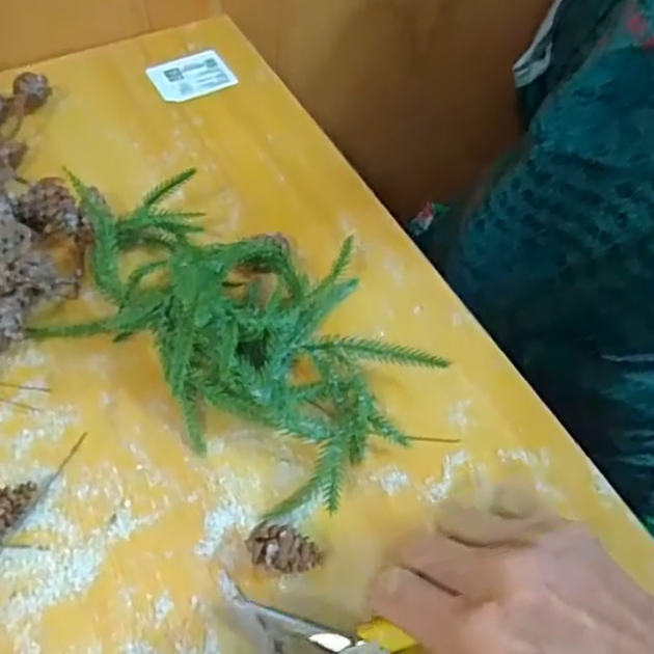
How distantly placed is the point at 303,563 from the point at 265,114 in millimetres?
337

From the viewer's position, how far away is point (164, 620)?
0.994 ft

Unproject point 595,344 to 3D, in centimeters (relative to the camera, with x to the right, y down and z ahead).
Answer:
(22.9, 1.5, 57.5)

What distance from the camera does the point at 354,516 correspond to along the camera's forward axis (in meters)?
0.336

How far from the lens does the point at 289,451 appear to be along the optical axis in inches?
13.88

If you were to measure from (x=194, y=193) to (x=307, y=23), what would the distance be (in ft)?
0.926

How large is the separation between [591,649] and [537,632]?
1.8cm

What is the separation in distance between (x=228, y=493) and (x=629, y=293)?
36.1 cm

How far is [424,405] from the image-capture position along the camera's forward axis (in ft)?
1.226

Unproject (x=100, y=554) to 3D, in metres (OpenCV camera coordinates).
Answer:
(-0.107, 0.108, 0.318)

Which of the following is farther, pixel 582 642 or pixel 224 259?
pixel 224 259

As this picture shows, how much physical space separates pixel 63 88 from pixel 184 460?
0.334 metres

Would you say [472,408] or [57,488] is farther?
[472,408]

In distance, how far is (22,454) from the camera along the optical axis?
34.5 cm

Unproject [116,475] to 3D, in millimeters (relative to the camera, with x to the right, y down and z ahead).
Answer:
(-107, 76, 341)

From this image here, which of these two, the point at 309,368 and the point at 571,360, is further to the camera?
the point at 571,360

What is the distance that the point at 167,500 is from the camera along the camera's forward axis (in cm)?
33.5

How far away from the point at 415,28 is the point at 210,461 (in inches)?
22.11

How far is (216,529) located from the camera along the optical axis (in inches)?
12.87

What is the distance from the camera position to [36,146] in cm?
47.3

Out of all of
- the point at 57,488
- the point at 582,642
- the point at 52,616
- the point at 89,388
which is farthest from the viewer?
the point at 89,388

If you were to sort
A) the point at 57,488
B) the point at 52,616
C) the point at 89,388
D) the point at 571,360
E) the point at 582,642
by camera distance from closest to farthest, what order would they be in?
the point at 582,642, the point at 52,616, the point at 57,488, the point at 89,388, the point at 571,360

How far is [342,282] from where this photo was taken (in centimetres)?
41.6
